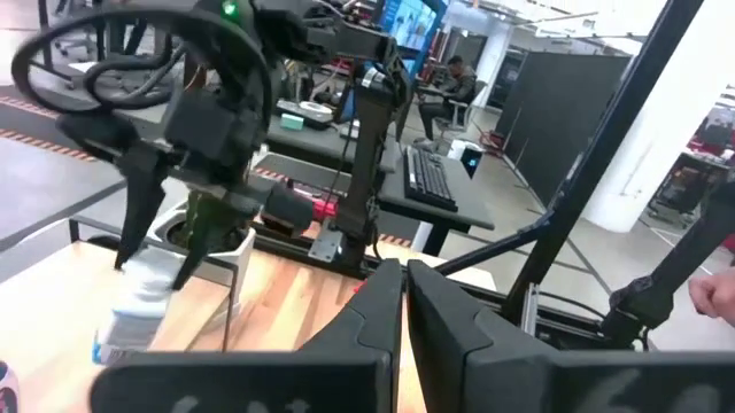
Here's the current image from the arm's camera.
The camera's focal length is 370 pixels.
<question>For pixel (709, 69) and pixel (52, 160), whose distance to the camera is larger?</question>
<answer>pixel (709, 69)</answer>
<question>Could you estimate how far pixel (690, 78) is from the camera?</question>
<answer>11.1 feet</answer>
<question>What's the depth to pixel (24, 196)?</question>
<answer>6.4 feet</answer>
<question>Which lies at a shorter distance from the camera: pixel (32, 163) or pixel (559, 44)?</question>
<answer>pixel (32, 163)</answer>
